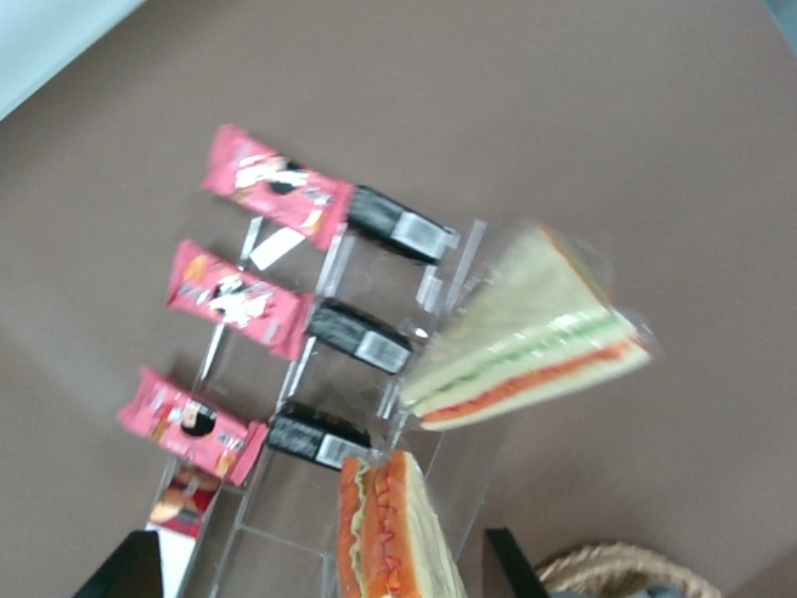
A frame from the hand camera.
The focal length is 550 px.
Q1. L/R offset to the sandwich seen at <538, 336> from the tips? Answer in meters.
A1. 0.102 meters to the right, approximately.

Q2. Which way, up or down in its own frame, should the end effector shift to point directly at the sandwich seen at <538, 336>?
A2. Move the gripper up.

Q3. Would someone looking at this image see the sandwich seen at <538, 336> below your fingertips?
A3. No.

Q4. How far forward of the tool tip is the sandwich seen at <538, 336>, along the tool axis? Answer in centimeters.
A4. About 14.2 centimeters, forward only.

